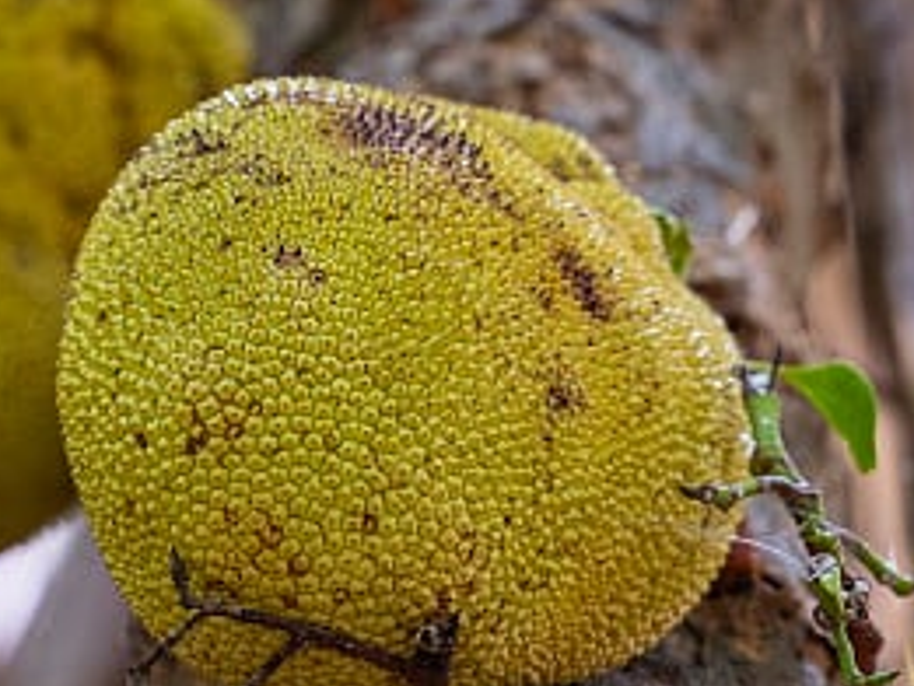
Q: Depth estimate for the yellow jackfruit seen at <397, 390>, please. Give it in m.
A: Relative to the camera, the yellow jackfruit seen at <397, 390> sits at a depth of 1.4 m.
